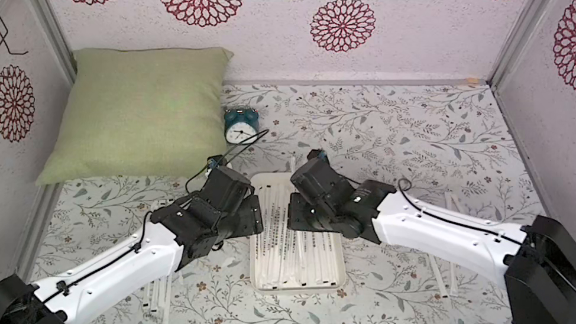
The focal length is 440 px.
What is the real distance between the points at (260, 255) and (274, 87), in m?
0.494
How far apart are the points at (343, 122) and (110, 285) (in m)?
0.784
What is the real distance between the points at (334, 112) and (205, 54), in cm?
37.5
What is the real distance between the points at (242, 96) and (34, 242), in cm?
60.9
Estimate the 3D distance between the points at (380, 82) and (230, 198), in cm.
74.4
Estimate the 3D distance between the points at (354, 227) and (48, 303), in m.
0.383
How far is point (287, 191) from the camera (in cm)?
100.6
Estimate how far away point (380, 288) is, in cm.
87.7
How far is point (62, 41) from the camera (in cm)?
114.4
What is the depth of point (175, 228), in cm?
59.4
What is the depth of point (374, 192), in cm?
62.9
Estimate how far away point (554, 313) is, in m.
0.442
